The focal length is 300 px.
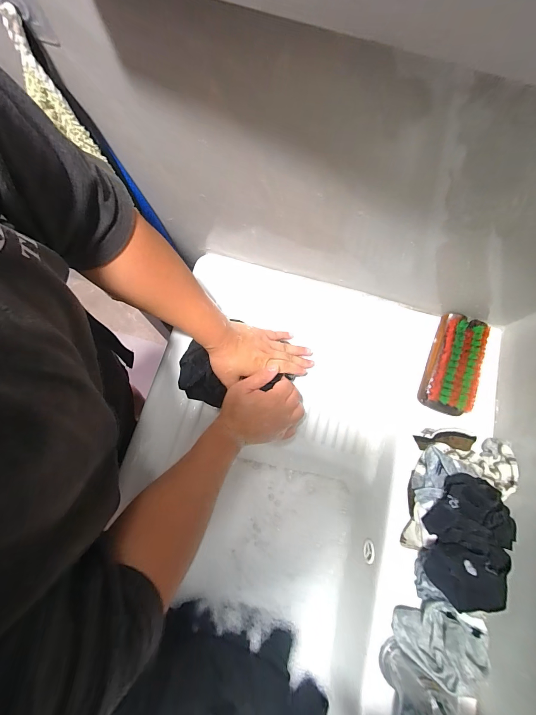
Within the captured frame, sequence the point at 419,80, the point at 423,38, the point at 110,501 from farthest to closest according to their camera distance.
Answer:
the point at 110,501
the point at 419,80
the point at 423,38

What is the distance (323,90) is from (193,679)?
0.641 m

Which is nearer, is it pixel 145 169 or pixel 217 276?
pixel 145 169

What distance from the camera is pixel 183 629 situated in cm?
43.6

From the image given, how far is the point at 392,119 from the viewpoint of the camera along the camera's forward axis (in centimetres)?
20.7

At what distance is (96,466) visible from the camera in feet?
0.784

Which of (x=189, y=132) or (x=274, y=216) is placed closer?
(x=189, y=132)

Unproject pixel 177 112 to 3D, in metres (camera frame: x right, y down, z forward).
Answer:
(-0.081, -0.220, 0.259)

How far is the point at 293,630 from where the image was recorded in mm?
467

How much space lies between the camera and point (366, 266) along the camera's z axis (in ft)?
1.342

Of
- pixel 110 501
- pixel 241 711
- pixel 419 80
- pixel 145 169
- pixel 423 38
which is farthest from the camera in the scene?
pixel 241 711

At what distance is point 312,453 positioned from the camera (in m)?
0.478

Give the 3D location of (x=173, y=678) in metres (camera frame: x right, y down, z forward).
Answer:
(-0.118, 0.397, 0.394)

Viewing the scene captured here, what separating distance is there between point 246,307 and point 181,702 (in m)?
0.528

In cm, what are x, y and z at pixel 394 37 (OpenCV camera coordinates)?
(6.5, -16.6, 15.1)

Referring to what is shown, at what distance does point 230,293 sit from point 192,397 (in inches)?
7.60

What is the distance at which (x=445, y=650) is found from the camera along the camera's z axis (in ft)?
1.125

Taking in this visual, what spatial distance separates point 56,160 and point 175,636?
56.4cm

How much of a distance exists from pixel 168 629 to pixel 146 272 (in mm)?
472

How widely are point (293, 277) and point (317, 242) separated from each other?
0.306ft

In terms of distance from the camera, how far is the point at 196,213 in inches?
15.25

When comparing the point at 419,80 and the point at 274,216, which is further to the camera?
the point at 274,216

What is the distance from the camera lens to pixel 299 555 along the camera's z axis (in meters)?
0.498
